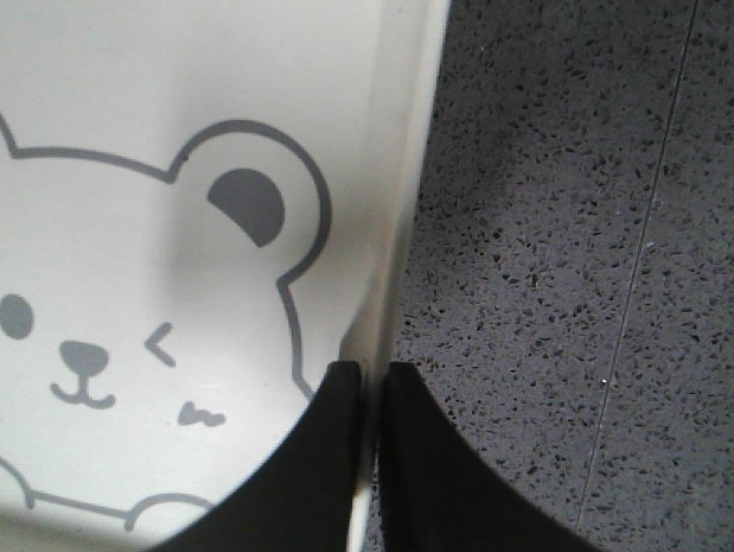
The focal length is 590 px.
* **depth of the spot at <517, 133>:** 8.3 in
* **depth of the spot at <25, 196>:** 5.4 in
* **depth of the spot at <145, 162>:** 5.2 in
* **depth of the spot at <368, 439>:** 4.3 in
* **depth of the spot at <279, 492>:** 2.9 in
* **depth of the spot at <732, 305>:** 8.1 in
